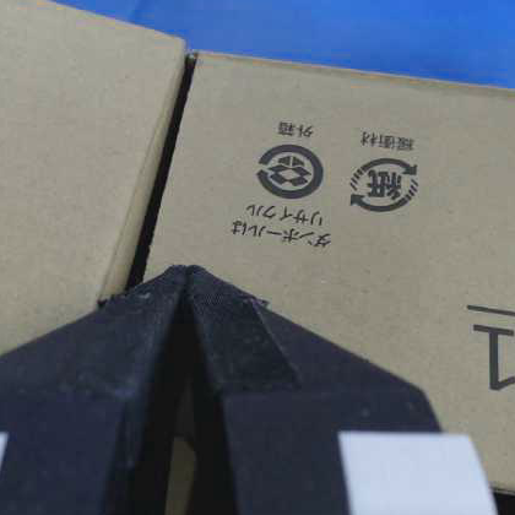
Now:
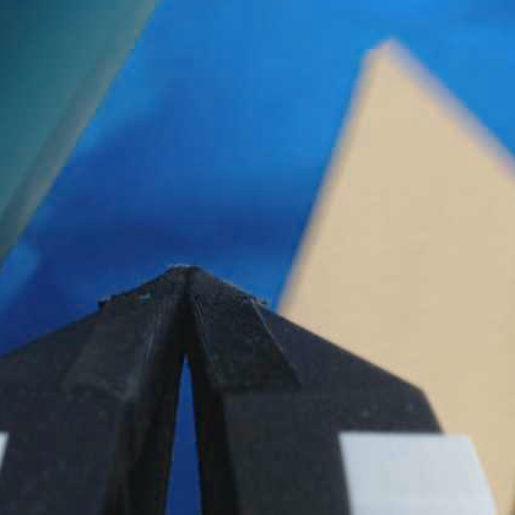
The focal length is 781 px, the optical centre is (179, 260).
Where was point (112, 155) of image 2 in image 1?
out of view
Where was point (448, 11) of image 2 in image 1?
out of view
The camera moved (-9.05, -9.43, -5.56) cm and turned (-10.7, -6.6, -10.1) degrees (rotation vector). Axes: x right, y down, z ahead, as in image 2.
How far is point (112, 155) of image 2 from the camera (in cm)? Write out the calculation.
In image 1: out of view, so can't triangulate
Depth by eye ≈ 42.7 cm
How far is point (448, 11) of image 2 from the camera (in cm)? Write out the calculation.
In image 1: out of view, so can't triangulate
Depth by eye ≈ 43.6 cm
